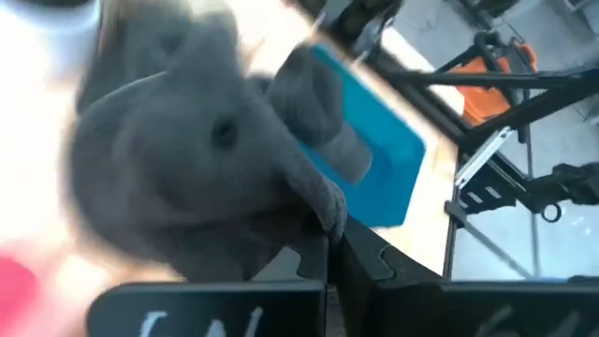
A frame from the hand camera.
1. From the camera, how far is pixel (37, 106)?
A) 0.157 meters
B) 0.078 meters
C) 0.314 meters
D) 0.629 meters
C
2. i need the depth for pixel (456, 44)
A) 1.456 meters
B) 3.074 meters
B
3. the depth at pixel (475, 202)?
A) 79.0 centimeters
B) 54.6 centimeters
A
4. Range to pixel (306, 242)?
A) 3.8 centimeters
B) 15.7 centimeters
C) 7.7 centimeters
C
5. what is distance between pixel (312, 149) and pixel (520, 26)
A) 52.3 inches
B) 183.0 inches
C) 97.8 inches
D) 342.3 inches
B
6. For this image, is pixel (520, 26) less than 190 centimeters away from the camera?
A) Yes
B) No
B
